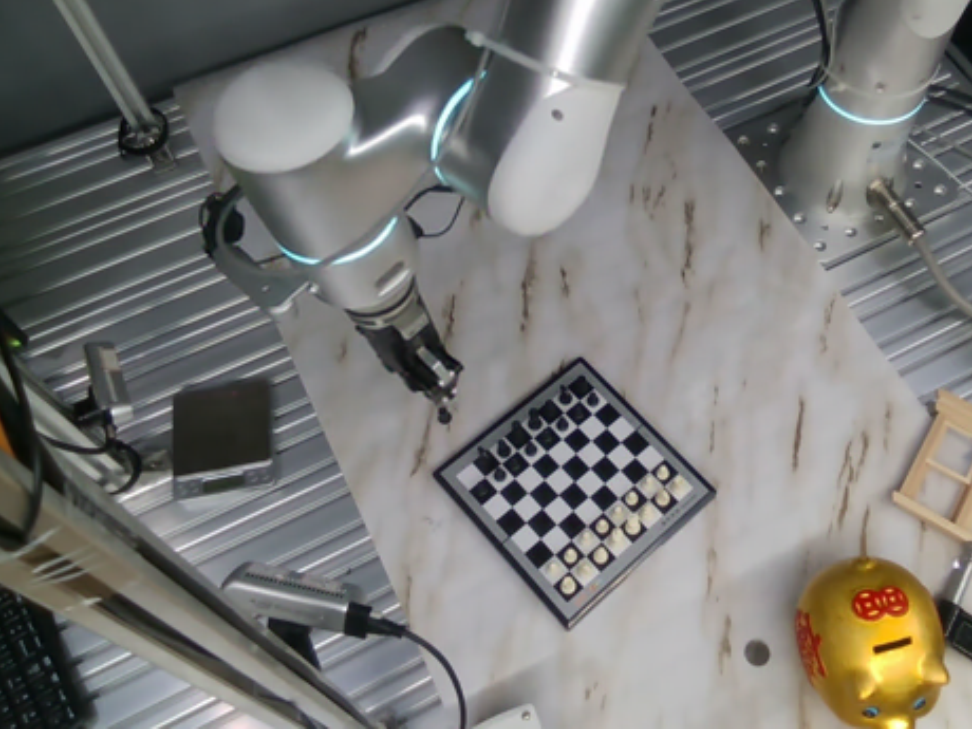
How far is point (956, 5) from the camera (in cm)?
94.2
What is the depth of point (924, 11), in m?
0.928
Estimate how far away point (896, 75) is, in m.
1.012
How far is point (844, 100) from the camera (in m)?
1.068
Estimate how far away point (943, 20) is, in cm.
95.5
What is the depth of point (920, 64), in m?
1.005
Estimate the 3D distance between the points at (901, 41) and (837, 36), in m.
0.078
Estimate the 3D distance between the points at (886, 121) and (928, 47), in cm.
10.7
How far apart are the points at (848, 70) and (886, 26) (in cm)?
7.7
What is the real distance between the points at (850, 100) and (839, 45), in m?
0.063
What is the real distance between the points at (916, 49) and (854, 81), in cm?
7.6
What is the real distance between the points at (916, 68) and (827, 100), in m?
0.111
